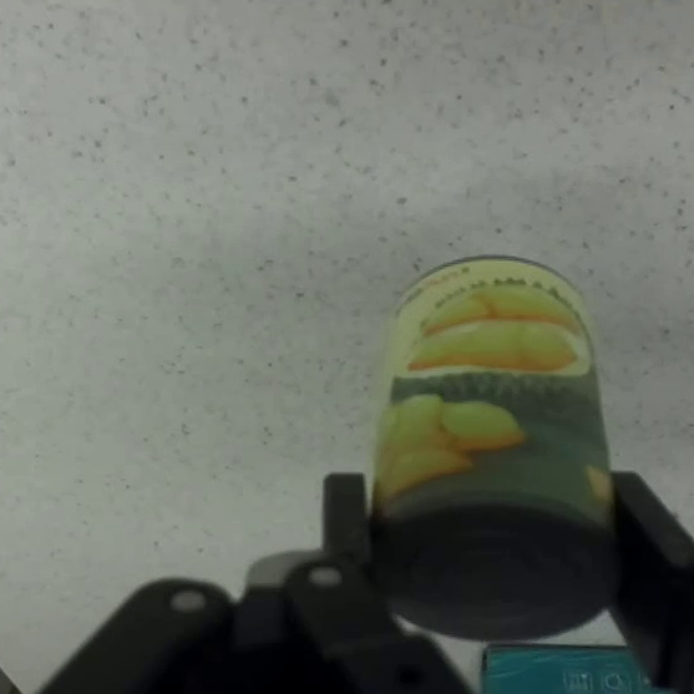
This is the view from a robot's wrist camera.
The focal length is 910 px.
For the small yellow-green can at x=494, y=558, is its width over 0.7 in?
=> Yes.
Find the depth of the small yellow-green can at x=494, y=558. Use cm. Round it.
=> Seen from the camera, the small yellow-green can at x=494, y=558 lies at a depth of 15 cm.
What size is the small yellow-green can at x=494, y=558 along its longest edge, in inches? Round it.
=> Measured along its longest side, the small yellow-green can at x=494, y=558 is about 3 in.
